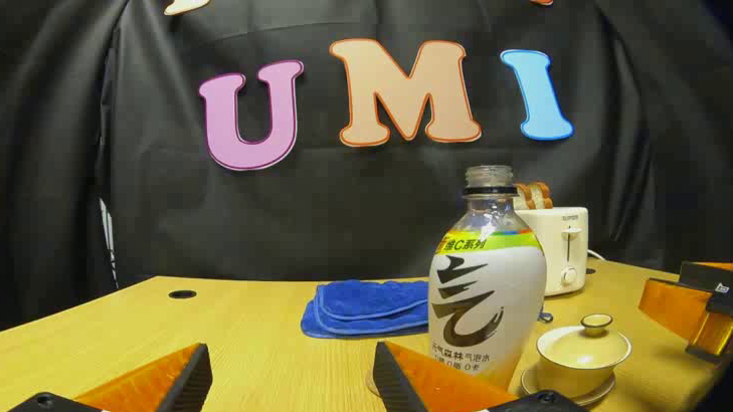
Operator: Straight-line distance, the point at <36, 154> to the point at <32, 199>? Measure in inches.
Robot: 5.5 inches
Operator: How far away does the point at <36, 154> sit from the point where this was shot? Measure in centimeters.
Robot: 48.5 centimeters
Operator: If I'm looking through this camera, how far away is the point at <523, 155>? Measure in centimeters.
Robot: 76.7 centimeters
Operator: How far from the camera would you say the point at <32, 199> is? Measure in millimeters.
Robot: 478 millimeters
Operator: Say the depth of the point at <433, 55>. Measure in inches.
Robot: 29.3 inches
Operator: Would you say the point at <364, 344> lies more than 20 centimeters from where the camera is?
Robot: yes
